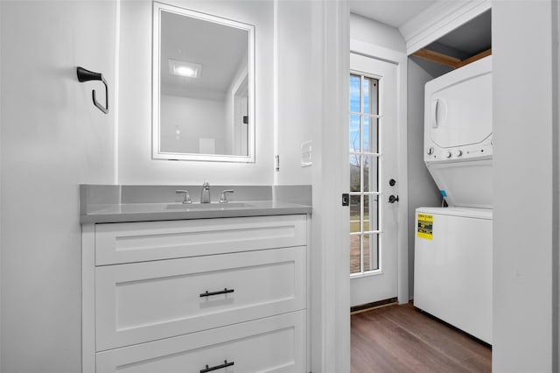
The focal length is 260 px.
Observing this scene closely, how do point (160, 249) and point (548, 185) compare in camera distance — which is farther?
point (160, 249)

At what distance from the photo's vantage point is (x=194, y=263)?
1076 mm

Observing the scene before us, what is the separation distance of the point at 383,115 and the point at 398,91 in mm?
263

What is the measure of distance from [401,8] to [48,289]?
259cm

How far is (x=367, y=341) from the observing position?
1.66 meters

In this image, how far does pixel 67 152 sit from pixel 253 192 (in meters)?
1.06

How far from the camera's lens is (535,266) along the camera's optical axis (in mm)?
400

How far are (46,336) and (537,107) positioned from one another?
1.13m

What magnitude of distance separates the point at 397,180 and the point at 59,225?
218 centimetres

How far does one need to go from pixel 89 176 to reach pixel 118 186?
0.46 m

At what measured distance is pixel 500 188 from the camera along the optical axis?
45cm

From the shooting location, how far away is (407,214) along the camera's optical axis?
220 cm

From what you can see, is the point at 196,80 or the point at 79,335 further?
the point at 196,80

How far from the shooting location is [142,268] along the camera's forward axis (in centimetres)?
100

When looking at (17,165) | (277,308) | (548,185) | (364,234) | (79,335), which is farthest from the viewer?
(364,234)

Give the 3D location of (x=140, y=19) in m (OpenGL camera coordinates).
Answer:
(-0.83, 0.99, -1.54)

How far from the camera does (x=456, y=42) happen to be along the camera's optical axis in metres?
2.28

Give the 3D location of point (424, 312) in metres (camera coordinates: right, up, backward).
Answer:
(1.12, -0.97, -2.00)

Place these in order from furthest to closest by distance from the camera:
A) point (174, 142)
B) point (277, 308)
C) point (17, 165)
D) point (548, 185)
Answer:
point (174, 142)
point (277, 308)
point (17, 165)
point (548, 185)

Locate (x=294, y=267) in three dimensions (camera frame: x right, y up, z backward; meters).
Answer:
(0.07, -0.39, -1.26)

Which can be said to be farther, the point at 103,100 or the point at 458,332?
the point at 458,332

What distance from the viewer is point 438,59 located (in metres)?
2.34

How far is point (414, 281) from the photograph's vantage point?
2.09 metres
